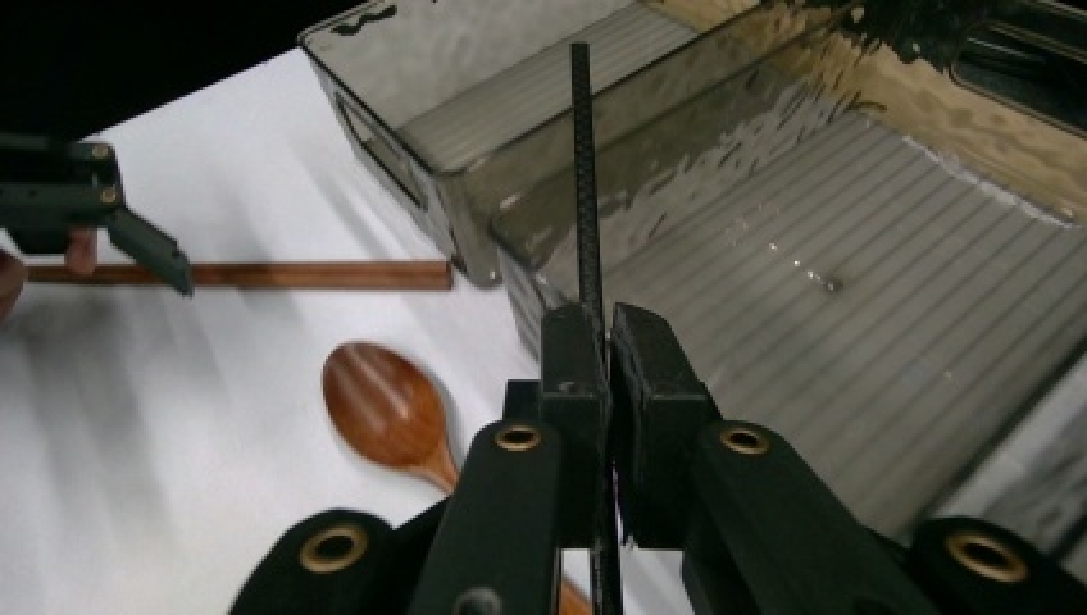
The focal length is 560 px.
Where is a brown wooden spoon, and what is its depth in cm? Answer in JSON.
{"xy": [383, 401], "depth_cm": 23.0}
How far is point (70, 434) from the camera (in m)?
0.257
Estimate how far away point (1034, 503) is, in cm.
19.2
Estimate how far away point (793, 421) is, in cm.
22.1
